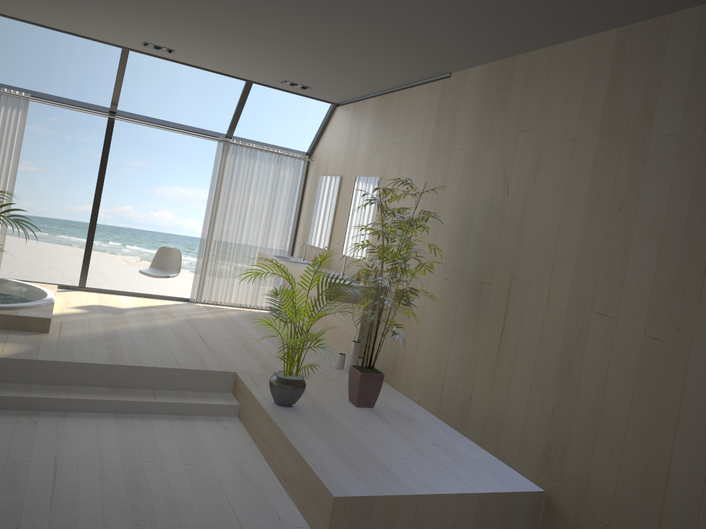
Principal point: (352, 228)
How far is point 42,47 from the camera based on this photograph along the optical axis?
15622 mm

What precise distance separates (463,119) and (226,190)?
3.68 meters

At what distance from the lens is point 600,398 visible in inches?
130

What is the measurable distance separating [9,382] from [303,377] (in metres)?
2.02

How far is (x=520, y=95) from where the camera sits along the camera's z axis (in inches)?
171

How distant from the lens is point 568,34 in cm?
387

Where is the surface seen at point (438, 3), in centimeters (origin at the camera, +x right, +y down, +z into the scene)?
(52, -138, 373)

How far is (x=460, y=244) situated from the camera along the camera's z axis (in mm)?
4706

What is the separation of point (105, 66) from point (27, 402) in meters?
14.3

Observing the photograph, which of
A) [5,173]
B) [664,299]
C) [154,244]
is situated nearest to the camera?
[664,299]

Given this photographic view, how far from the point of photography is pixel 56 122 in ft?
52.4

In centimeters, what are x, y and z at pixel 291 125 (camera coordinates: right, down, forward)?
(-181, -300, 1791)

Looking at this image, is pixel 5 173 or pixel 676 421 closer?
pixel 676 421

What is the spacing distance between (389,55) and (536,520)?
3544mm

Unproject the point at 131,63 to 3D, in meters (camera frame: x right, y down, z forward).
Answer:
(-6.06, -4.51, 16.68)

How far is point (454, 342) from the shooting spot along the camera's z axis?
4.59 metres

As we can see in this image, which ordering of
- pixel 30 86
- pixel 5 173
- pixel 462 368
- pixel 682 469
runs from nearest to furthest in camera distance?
pixel 682 469 < pixel 462 368 < pixel 5 173 < pixel 30 86

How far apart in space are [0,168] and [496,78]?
533 cm

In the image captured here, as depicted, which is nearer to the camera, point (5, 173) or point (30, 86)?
point (5, 173)

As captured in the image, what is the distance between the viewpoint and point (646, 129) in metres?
3.32

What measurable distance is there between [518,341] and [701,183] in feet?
4.93

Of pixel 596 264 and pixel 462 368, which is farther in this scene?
pixel 462 368

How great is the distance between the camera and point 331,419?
415 centimetres
